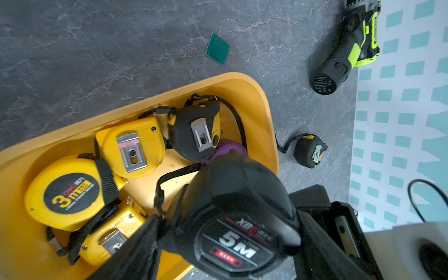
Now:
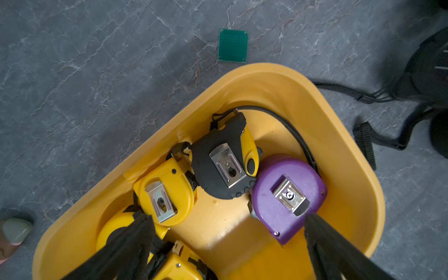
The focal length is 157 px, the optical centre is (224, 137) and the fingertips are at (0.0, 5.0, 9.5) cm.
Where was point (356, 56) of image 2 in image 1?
[278, 94]
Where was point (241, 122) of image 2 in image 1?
[217, 108]
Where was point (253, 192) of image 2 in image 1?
[210, 160]
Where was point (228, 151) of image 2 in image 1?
[204, 125]
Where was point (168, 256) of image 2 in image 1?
[121, 208]
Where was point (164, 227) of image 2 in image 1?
[123, 179]
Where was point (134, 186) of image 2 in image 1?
[98, 134]
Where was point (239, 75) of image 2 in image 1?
[234, 77]
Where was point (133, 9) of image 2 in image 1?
out of view
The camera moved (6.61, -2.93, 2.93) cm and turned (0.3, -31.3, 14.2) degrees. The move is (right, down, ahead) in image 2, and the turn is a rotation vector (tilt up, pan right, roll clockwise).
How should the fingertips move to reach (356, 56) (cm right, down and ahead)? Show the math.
Match in image 1: (278, 94)
Lens distortion: small
Corrected for the turn = (278, 94) rotated by (-0.3, 31.3, -14.2) degrees = (389, 45)
Parallax in x = 389 − 356 = 33 px
Pixels from centre = 389 − 224 = 165 px
Depth = (focal length × move right − pixels from centre × move ahead) ÷ parallax = (157 × 6.61 − 165 × 2.93) ÷ 33 = (1037.77 − 483.45) ÷ 33 = 554.32 ÷ 33 = 16.8 cm
Right of the camera ≈ 14.2 cm
Down from the camera ≈ -8.2 cm
From the fingertips = (right, down, depth) − fingertips = (14.2, -8.2, 16.8) − (0.0, 5.0, 9.5) = (14.2, -13.2, 7.3) cm
Is that point where the fingertips would close? no
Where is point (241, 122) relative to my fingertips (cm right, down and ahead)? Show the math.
Match in image 1: (217, 108)
Lens distortion: small
Corrected for the turn = (217, 108) rotated by (-0.3, 31.3, -14.2) degrees = (301, 97)
Parallax in x = 301 − 241 = 60 px
Pixels from centre = 301 − 224 = 77 px
Depth = (focal length × move right − pixels from centre × move ahead) ÷ parallax = (157 × 6.61 − 77 × 2.93) ÷ 60 = (1037.77 − 225.61) ÷ 60 = 812.16 ÷ 60 = 13.5 cm
Right of the camera = (x − centre x) × depth ÷ focal length = (241 − 224) × 13.5 ÷ 157 = 1.5 cm
Down from the camera = (y − centre y) × depth ÷ focal length = (122 − 137) × 13.5 ÷ 157 = -1.3 cm
From the fingertips = (right, down, depth) − fingertips = (1.5, -1.3, 13.5) − (0.0, 5.0, 9.5) = (1.5, -6.3, 4.0) cm
Is that point where the fingertips would close? no
